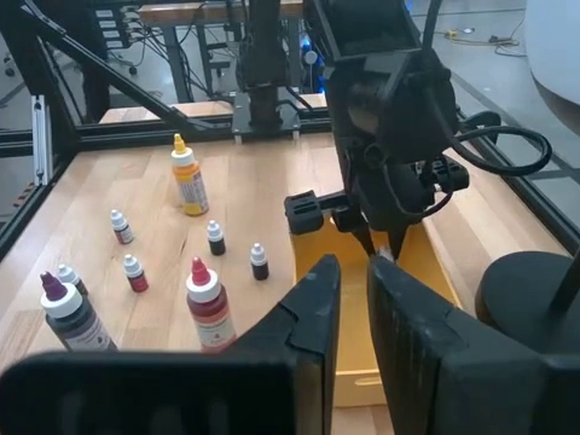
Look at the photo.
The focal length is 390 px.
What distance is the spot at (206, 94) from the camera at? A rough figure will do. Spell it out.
two hundred forty-five centimetres
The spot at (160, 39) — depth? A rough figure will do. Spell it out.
one hundred eighty-seven centimetres
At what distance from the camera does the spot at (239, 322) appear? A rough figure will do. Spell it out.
forty-two centimetres
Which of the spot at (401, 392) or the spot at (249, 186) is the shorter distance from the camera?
the spot at (401, 392)
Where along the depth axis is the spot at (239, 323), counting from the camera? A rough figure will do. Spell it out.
forty-two centimetres
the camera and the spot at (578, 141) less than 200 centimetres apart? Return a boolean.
false
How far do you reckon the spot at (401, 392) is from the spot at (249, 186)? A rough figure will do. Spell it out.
fifty-six centimetres
